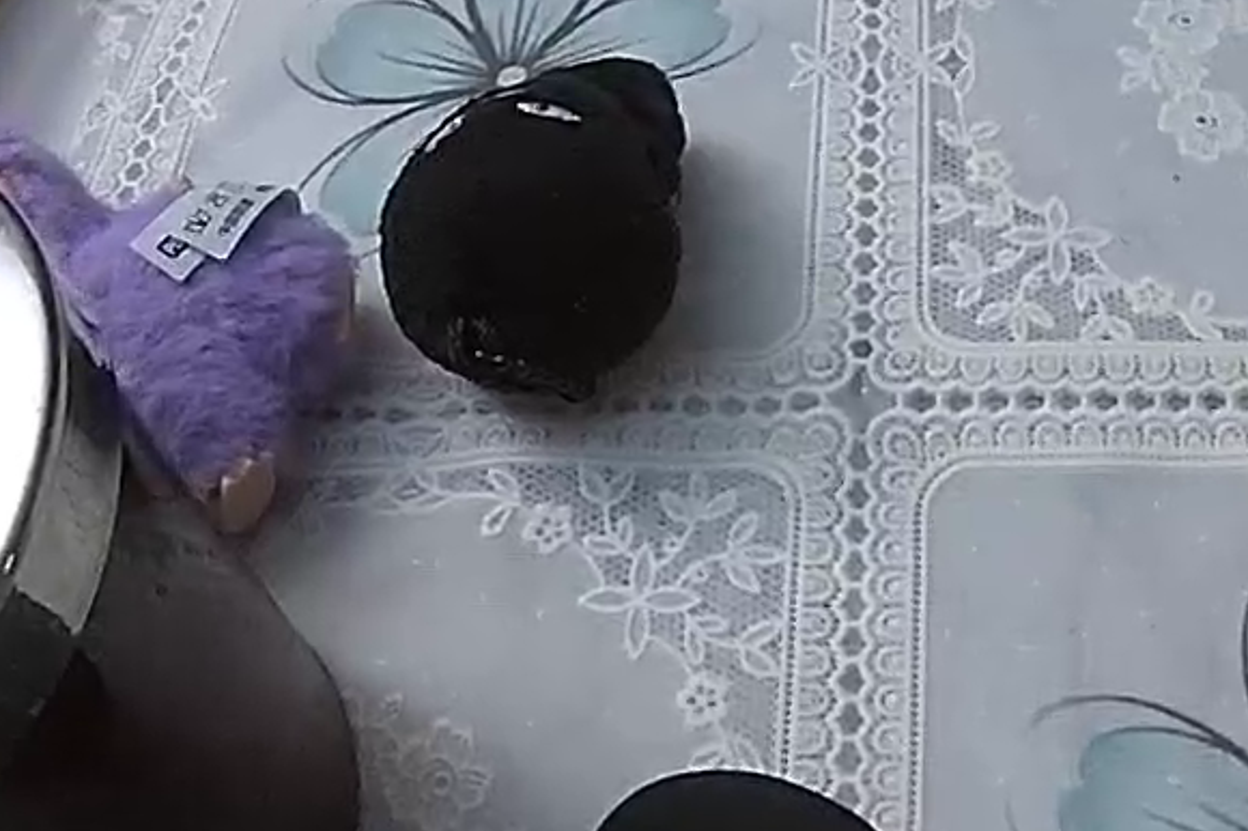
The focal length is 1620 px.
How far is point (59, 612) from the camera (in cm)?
12.3
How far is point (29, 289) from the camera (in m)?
0.128
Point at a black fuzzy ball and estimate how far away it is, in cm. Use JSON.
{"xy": [526, 240], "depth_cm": 20.2}
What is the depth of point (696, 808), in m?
0.149
